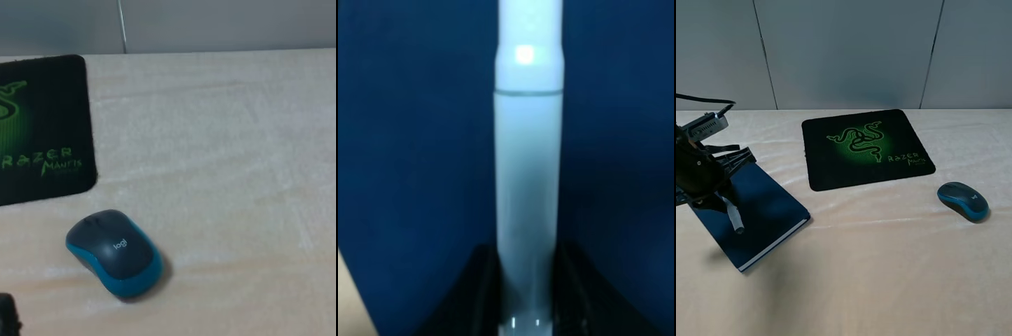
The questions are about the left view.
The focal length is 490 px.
Operator: Do you know how wide the mouse at (114, 251) is?
Robot: Around 5.1 cm, I'd say.
